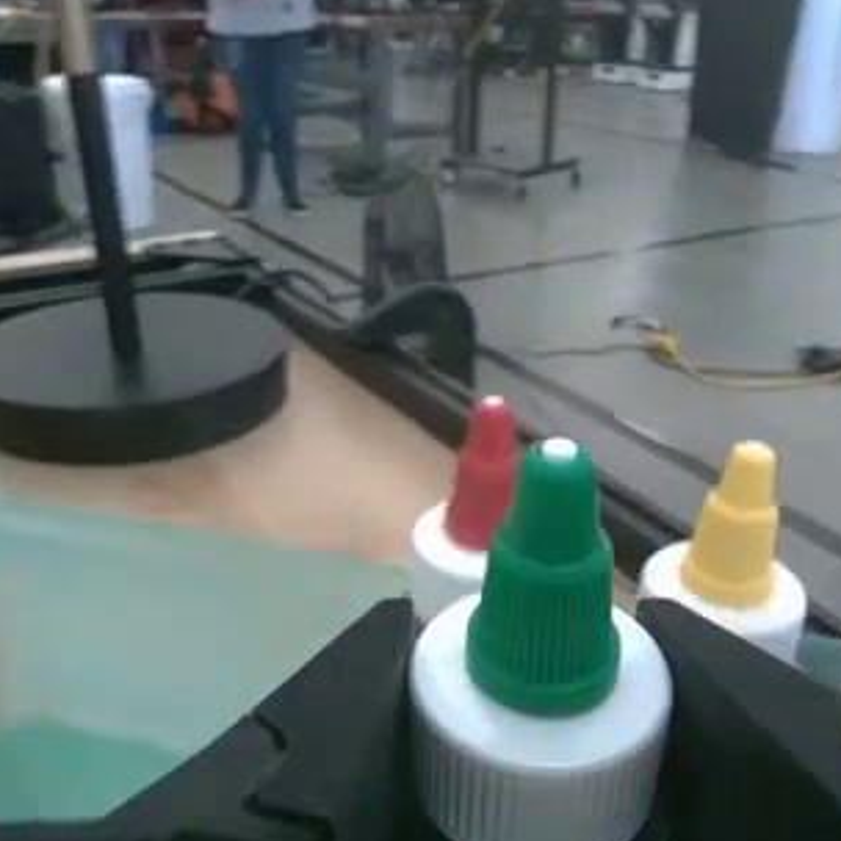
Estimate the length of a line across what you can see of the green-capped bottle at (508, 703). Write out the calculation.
Actual size ≈ 2.5 cm
Edge pixels: (414, 702), (669, 707)
Size in the image = sqrt((669 - 414)^2 + (707 - 702)^2) = 255 px
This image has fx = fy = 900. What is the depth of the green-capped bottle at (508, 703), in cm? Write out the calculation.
Depth = focal length * actual size / size in the image = 900 * 2.5 / 255 = 8.8 cm
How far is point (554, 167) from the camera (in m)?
4.746
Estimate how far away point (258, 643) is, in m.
0.219
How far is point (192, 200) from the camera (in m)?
3.973
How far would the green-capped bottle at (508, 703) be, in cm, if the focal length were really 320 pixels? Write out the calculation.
Depth = focal length * actual size / size in the image = 320 * 2.5 / 255 = 3.1 cm
